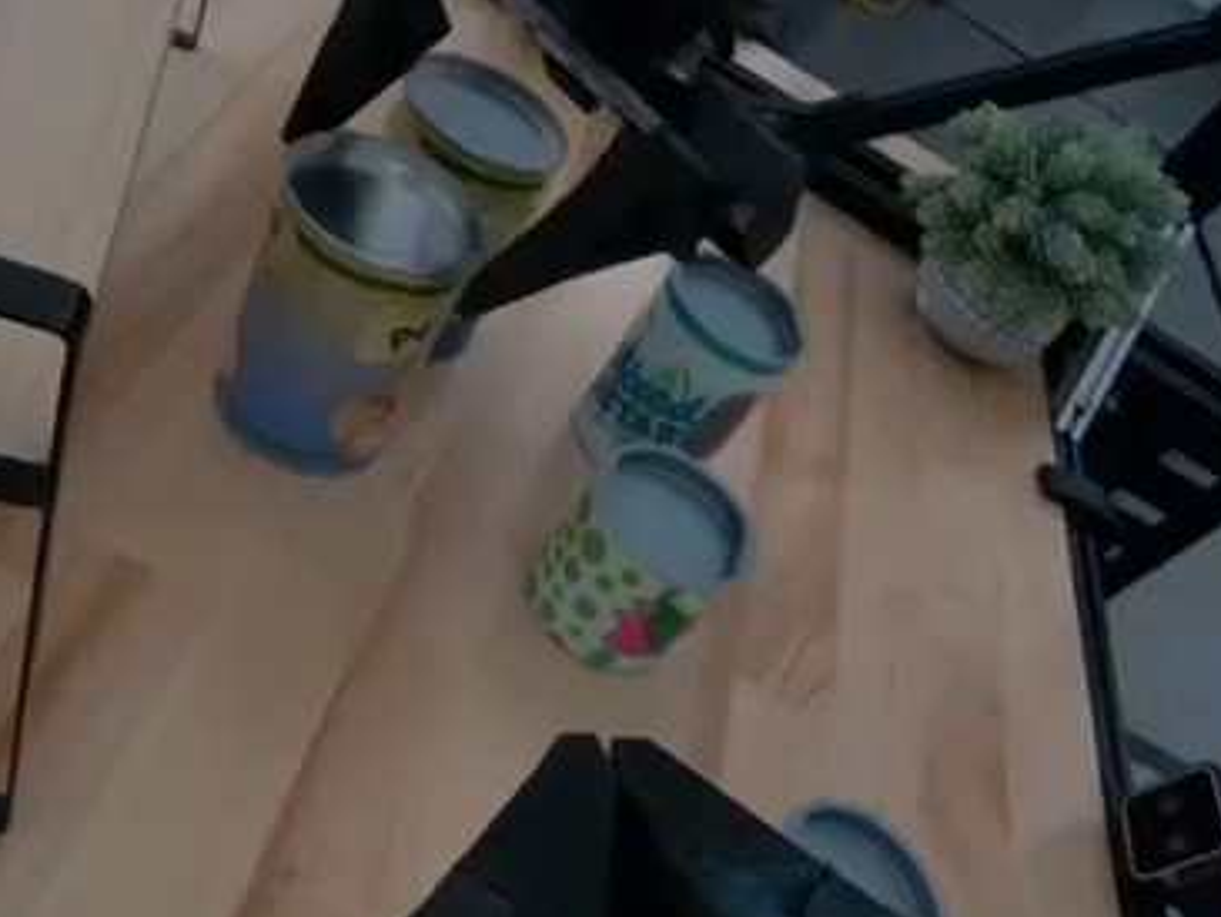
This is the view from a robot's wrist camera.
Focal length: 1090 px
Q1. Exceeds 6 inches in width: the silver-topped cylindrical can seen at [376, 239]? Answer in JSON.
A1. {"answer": false}

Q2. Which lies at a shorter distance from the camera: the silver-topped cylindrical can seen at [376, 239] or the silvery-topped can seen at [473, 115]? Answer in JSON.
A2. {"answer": "silver-topped cylindrical can"}

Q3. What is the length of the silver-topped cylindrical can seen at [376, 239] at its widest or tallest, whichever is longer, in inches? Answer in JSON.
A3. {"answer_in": 4.5}

